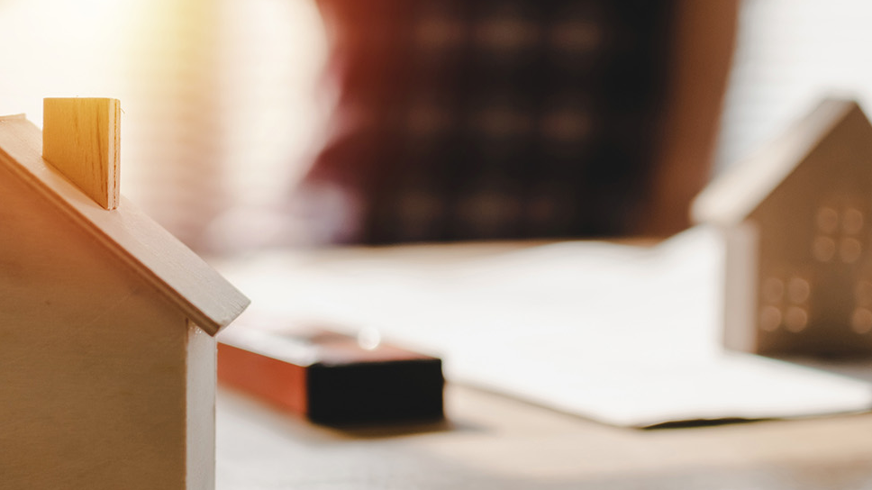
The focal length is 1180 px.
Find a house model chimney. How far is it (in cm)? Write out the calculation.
Position in the image: (86, 145)
Endpoints: (68, 97), (109, 208)
Apparent size = √((109 - 68)² + (208 - 97)²) = 118 px
Real size ≈ 2.8 cm
Distance from the camera = focal length · real size / apparent size = 1180 · 2.8 / 118 = 28.0 cm
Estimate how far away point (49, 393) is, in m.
0.266
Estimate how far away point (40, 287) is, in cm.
26.6
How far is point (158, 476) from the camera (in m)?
0.265
